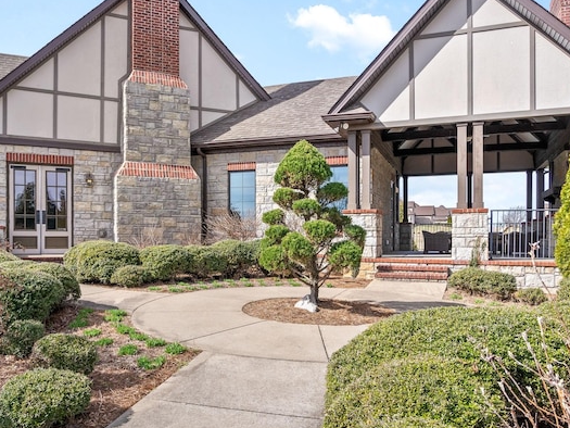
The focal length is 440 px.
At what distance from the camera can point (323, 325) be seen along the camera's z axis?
5997mm

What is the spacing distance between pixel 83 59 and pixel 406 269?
436 inches

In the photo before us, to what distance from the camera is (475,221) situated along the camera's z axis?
10.1 meters

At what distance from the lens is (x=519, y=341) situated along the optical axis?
301cm

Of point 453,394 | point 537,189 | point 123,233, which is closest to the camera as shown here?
point 453,394

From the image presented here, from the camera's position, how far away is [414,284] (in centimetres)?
979

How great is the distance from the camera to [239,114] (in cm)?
1538

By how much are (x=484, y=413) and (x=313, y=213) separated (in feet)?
16.1

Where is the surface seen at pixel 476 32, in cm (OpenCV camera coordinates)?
(453, -431, 1034)

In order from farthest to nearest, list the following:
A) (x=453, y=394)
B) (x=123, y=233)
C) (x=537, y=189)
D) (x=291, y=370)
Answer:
(x=537, y=189), (x=123, y=233), (x=291, y=370), (x=453, y=394)

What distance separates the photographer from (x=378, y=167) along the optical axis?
513 inches

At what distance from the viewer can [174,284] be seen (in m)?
9.42

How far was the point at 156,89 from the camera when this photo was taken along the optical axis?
13.2 meters

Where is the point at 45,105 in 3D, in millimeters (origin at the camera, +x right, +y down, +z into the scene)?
(-6972, -3139, 12662)

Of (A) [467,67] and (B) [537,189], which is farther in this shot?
(B) [537,189]

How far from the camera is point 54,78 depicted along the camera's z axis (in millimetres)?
12729

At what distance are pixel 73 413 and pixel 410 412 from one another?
2424 millimetres

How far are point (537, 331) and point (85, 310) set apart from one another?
579cm

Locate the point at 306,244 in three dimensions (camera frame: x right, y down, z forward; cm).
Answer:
(32, 46, 645)

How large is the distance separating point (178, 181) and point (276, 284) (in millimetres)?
5135

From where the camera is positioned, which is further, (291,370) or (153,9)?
(153,9)

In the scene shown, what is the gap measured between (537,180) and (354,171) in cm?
834

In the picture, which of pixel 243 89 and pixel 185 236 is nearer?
pixel 185 236
